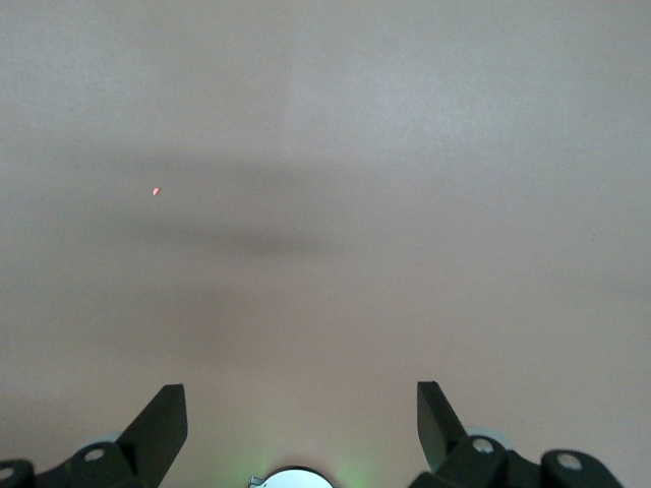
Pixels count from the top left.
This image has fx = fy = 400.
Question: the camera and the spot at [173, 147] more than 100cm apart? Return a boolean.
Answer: false

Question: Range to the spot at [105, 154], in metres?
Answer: 0.574

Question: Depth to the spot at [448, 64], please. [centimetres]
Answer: 51.9

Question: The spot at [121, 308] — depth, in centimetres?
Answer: 64.3

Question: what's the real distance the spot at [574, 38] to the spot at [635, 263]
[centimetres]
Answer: 33.7

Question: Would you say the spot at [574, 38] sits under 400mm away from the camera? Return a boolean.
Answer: false

